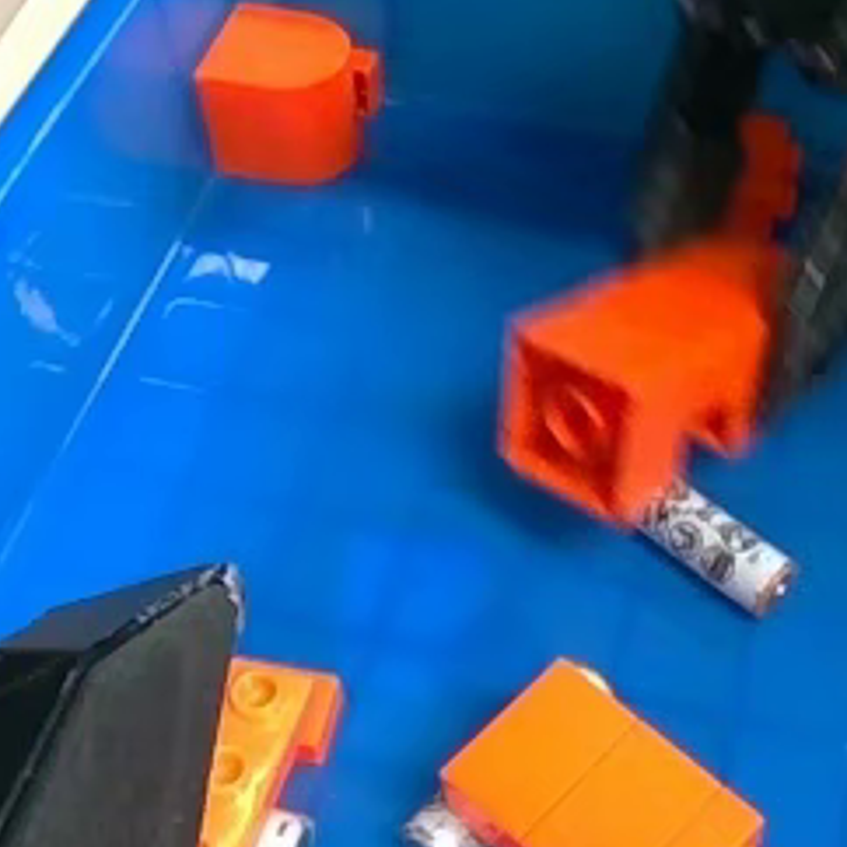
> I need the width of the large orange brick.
0.048 metres.
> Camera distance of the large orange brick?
0.239 metres.
